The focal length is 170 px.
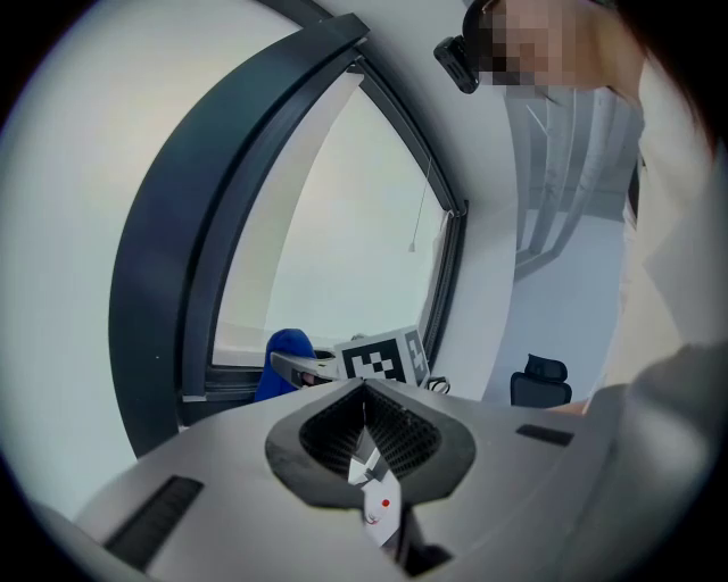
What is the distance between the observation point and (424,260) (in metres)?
0.720

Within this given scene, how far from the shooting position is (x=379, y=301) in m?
0.534

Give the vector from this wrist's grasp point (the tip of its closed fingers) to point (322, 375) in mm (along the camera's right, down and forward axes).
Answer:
(-52, 38, 65)

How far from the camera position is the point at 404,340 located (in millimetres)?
151

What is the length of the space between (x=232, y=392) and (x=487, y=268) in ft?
3.112

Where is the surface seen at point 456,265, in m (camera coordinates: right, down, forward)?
(0.459, -0.134, 0.777)

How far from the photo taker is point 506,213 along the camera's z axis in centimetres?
66.1

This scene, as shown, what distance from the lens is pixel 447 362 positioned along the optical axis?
2.348 ft

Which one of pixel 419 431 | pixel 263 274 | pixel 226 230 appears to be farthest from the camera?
pixel 263 274

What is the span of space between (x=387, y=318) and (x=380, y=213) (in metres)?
0.342

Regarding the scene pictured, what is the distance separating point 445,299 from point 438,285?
72mm

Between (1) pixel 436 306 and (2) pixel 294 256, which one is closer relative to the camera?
(2) pixel 294 256

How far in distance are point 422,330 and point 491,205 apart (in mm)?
745

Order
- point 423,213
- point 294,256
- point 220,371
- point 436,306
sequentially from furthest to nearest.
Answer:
point 436,306 > point 423,213 > point 294,256 > point 220,371

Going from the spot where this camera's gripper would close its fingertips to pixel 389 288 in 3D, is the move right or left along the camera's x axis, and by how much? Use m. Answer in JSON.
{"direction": "right", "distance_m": 0.080}

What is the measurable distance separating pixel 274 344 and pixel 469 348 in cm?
76.6

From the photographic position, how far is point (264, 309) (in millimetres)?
291

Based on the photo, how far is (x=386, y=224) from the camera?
1.629ft

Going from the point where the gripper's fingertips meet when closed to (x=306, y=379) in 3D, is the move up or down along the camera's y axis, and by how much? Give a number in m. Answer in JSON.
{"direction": "down", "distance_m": 0.049}

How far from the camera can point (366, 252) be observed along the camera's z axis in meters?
0.459

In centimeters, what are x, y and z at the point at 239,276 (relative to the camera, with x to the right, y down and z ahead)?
(-20.5, -2.6, 24.9)

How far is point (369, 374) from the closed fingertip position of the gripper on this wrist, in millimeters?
44

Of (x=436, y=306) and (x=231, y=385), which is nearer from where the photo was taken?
(x=231, y=385)

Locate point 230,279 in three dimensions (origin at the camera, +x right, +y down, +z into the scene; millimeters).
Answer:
(-215, -22, 239)

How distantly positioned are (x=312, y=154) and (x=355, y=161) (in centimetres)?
12.6

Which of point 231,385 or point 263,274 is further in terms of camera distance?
point 263,274

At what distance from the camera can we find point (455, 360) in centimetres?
69.6
